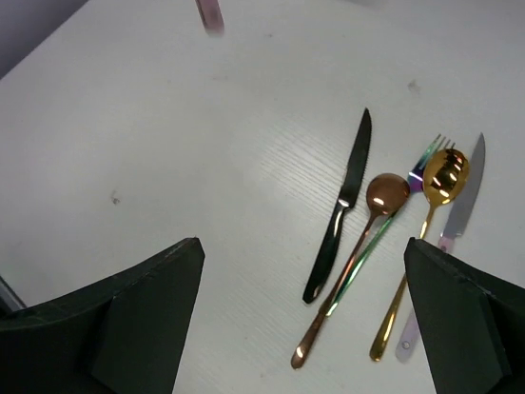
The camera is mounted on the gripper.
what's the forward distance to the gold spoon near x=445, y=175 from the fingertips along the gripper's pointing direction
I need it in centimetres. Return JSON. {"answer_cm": 16.3}
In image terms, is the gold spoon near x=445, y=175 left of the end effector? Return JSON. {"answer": false}
